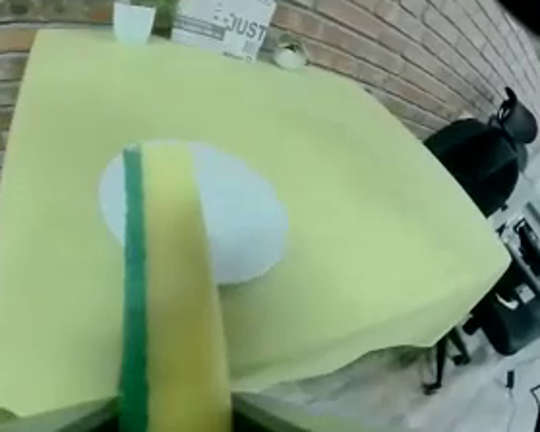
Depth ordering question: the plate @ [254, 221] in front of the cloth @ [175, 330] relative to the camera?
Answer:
No
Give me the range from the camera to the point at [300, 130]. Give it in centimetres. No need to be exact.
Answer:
Approximately 42cm
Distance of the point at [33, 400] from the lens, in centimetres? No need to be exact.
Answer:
Approximately 9cm
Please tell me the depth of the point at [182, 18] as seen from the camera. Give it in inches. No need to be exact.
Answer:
Approximately 19in
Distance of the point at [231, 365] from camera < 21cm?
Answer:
Yes
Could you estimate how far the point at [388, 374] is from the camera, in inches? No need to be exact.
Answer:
Approximately 47in
